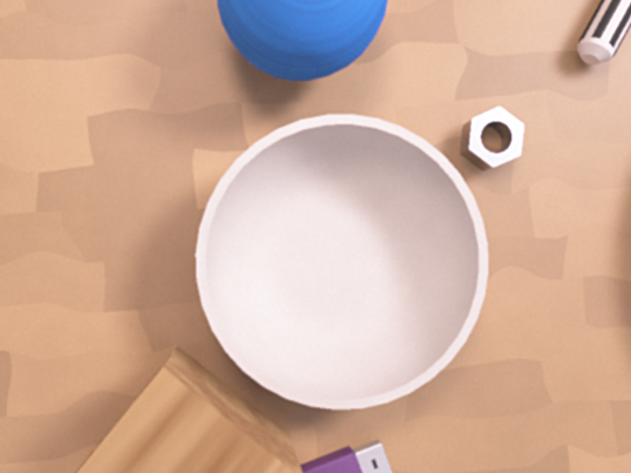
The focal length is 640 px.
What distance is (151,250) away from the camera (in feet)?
0.760

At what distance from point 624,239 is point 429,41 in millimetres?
107

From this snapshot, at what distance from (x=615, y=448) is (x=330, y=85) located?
17.8 centimetres

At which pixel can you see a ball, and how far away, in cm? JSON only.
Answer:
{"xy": [301, 3], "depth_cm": 19.0}

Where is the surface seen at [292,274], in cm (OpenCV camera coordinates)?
(-0.9, 1.4, 23.4)

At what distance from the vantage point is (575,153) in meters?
0.255

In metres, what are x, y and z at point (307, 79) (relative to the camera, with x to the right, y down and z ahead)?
(-0.003, -0.052, 0.216)

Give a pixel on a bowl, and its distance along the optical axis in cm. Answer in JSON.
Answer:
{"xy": [341, 261], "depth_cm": 23.7}

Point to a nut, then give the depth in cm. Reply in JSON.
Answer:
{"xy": [505, 131], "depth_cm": 24.6}

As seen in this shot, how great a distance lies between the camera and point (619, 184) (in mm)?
257

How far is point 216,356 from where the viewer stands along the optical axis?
233mm

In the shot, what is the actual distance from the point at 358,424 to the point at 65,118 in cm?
15.7

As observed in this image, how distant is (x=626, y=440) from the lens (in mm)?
252

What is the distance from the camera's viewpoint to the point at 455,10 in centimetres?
25.2

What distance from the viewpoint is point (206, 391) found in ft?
0.640

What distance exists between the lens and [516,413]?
247 millimetres

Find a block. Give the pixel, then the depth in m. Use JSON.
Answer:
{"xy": [187, 470], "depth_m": 0.178}
